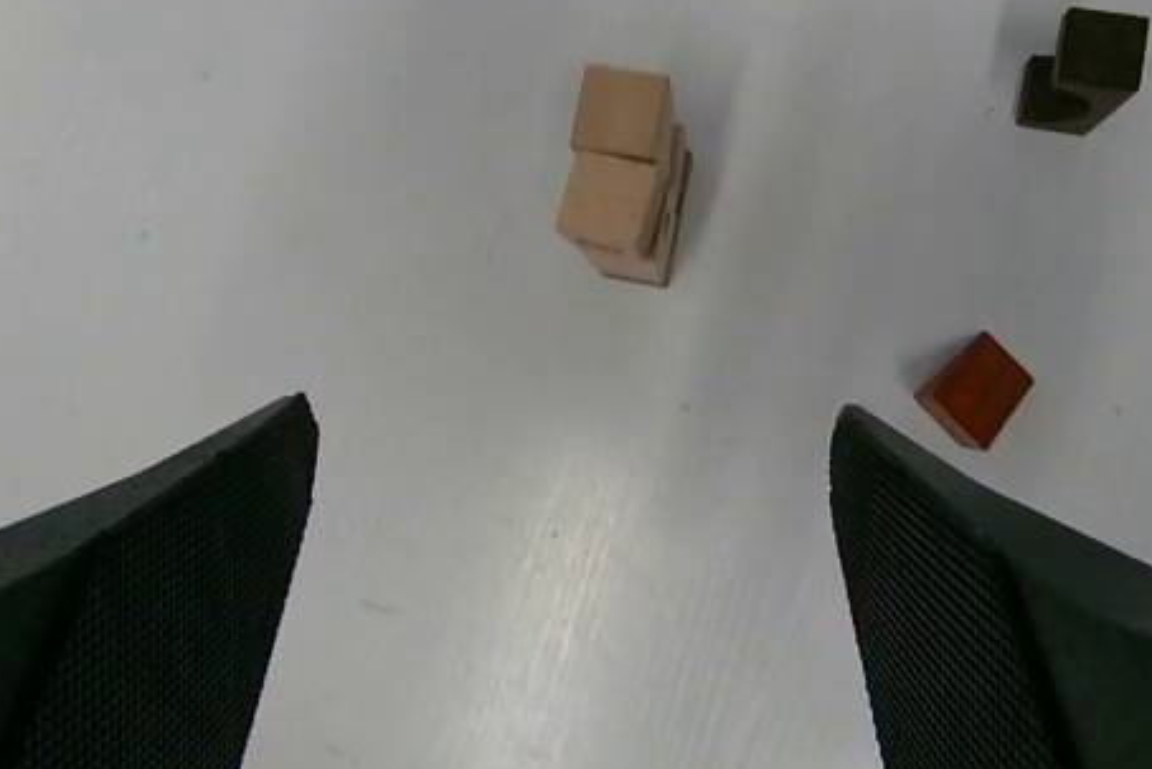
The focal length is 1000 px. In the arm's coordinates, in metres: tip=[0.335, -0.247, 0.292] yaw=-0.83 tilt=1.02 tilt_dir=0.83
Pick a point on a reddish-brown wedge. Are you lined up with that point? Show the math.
Reddish-brown wedge: at (975, 389)
Where the gripper would land if lowered vertically: (691, 431)
Offset right in the image ≈ 0.115 m
Offset up in the image ≈ 0.017 m
Image right, in the arm's axes = (cos(yaw), sin(yaw)) = (cos(-0.83), sin(-0.83)) = (0.675, -0.738)
Image up, in the arm's axes = (-sin(yaw), cos(yaw)) = (0.738, 0.675)
Move = offset right * image right + offset up * image up = 0.115 * (0.675, -0.738) + 0.017 * (0.738, 0.675) = (0.090, -0.073) m
New position = tip + move = (0.335, -0.247) + (0.090, -0.073) = (0.425, -0.320) m
Length of the move = sqrt(0.090^2 + (-0.073)^2) = 0.116 m
Lined up (within 0.02 m)? 0.116 >= 0.02, so no
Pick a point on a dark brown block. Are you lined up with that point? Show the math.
Dark brown block: at (1087, 72)
Where the gripper would land if lowered vertically: (691, 431)
Offset right in the image ≈ 0.153 m
Offset up in the image ≈ 0.134 m
Image right, in the arm's axes = (cos(yaw), sin(yaw)) = (cos(-0.83), sin(-0.83)) = (0.675, -0.738)
Image up, in the arm's axes = (-sin(yaw), cos(yaw)) = (0.738, 0.675)
Move = offset right * image right + offset up * image up = 0.153 * (0.675, -0.738) + 0.134 * (0.738, 0.675) = (0.202, -0.022) m
New position = tip + move = (0.335, -0.247) + (0.202, -0.022) = (0.537, -0.269) m
Length of the move = sqrt(0.202^2 + (-0.022)^2) = 0.203 m
Lined up (within 0.02 m)? 0.203 >= 0.02, so no
